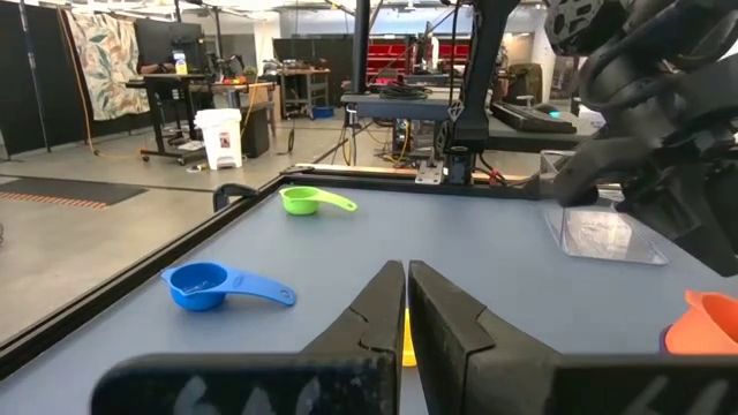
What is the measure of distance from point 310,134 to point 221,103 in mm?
1266

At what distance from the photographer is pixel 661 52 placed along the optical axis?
0.280 m

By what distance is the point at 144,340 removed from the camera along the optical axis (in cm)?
35.3

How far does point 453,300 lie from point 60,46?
6.232m

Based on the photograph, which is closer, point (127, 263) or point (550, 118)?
point (550, 118)

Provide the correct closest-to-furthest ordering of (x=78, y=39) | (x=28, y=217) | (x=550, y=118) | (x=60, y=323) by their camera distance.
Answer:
(x=60, y=323) < (x=550, y=118) < (x=28, y=217) < (x=78, y=39)

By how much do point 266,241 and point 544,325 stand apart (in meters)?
0.375

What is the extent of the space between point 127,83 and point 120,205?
244.5 cm

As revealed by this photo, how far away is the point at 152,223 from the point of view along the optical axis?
8.960 ft

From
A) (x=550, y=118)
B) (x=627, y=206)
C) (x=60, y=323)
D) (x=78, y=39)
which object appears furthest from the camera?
(x=78, y=39)

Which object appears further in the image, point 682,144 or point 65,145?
point 65,145

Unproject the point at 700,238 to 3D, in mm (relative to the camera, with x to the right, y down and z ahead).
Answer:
(222, 19, 250)

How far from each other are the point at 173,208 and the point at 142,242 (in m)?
0.608

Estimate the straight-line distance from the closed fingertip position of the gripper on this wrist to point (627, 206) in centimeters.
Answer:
25.3

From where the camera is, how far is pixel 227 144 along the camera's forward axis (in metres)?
3.955

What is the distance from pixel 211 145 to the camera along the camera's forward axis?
3.902m

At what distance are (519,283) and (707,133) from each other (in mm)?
233

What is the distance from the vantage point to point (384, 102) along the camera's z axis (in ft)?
3.779

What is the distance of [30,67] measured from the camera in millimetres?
4336

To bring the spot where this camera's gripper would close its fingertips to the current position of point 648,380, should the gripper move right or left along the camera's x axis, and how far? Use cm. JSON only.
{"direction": "right", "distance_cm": 1.6}

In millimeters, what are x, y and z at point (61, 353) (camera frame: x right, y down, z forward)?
(-284, 130, 337)

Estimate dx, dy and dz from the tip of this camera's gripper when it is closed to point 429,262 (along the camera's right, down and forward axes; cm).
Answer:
(6.4, 4.8, 37.7)

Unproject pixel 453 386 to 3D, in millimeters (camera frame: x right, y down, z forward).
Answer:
(14, 30, 64)

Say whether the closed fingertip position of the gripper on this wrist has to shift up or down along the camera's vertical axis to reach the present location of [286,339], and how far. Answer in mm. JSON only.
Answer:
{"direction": "down", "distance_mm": 103}

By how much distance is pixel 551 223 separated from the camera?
0.577 m

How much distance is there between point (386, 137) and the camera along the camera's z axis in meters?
4.251

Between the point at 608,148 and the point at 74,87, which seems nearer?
the point at 608,148
